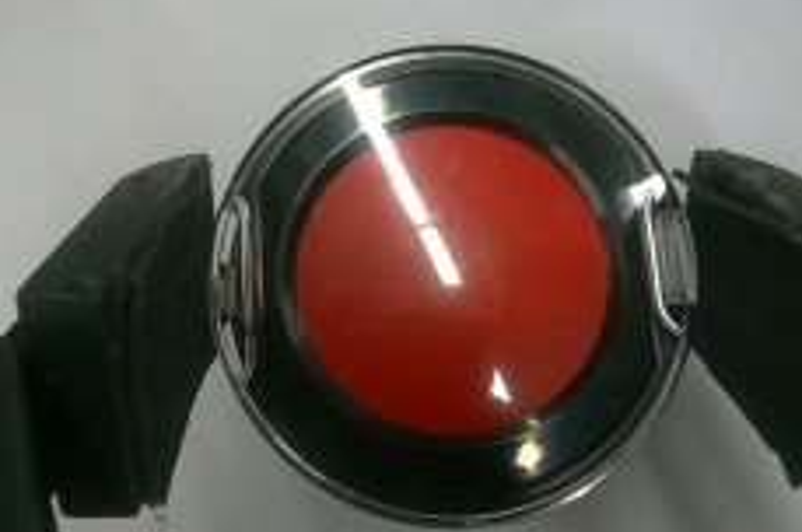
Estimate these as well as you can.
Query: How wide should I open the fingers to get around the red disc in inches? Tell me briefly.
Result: roughly 1.4 inches
